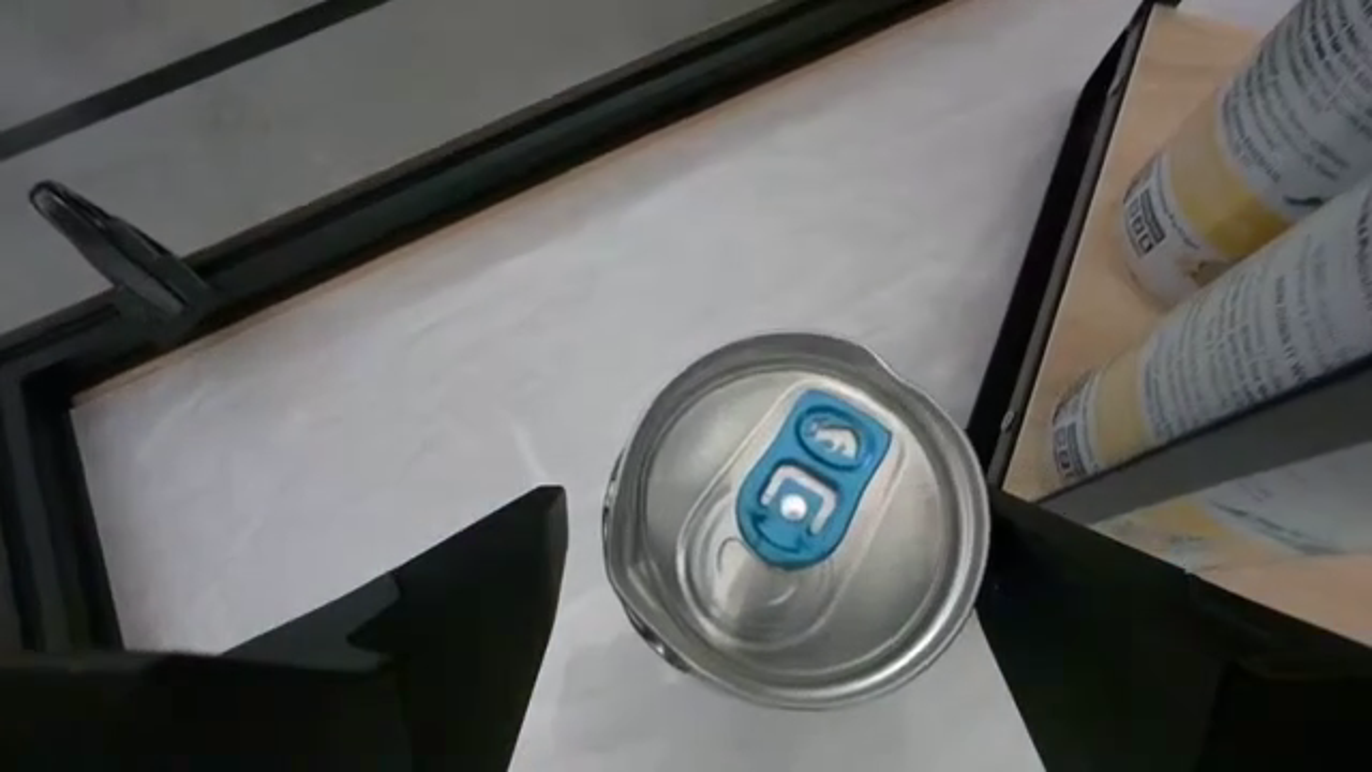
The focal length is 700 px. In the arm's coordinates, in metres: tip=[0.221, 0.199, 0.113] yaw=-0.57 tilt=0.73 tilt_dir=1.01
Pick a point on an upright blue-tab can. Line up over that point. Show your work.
Upright blue-tab can: pixel (798, 515)
Where the gripper would land: (756, 513)
Offset right in the image ≈ 0.004 m
Offset up in the image ≈ -0.005 m
Image right, in the arm's axes = (cos(yaw), sin(yaw)) = (cos(-0.57), sin(-0.57)) = (0.842, -0.540)
Image up, in the arm's axes = (-sin(yaw), cos(yaw)) = (0.540, 0.842)
Move = offset right × image right + offset up × image up = 0.004 × (0.842, -0.540) + (-0.005) × (0.540, 0.842) = (0.001, -0.006) m
New position = tip + move = (0.221, 0.199) + (0.001, -0.006) = (0.222, 0.193) m
Length of the move = √(0.001² + (-0.006)²) = 0.006 m
Lined up before moving (within 0.02 m)? 0.006 < 0.02, so yes
